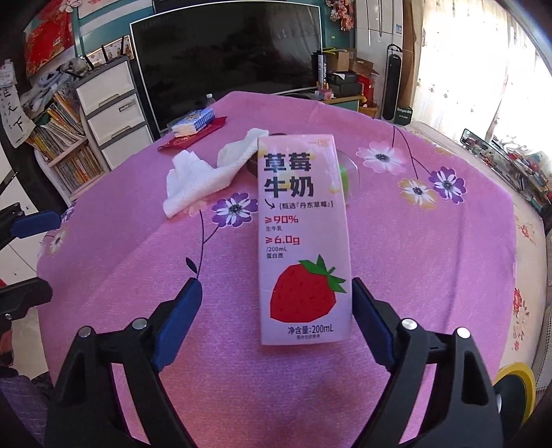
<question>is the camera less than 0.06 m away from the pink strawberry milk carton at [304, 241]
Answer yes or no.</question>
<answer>No.</answer>
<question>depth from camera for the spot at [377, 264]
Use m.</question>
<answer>0.156 m.</answer>
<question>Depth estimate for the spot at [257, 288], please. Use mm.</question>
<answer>154 mm.</answer>
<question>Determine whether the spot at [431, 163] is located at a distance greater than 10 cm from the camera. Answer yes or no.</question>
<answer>Yes.</answer>
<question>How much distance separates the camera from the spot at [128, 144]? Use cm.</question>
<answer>91.5 cm.</answer>
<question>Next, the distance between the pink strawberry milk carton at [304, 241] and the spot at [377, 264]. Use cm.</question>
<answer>8.8 cm.</answer>
